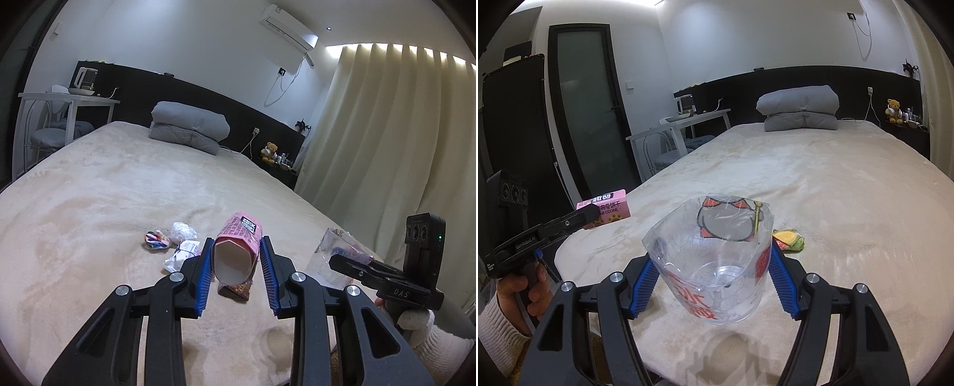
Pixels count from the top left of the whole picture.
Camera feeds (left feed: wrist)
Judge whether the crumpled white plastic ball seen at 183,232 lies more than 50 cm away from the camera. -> No
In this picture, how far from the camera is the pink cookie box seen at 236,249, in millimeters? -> Approx. 100 mm
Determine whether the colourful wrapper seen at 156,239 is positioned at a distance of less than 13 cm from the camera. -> No
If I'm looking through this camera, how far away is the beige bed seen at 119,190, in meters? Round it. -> Approx. 0.43 m
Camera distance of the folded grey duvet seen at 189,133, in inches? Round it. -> Approx. 55 in
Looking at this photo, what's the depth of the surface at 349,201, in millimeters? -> Approx. 1477 mm
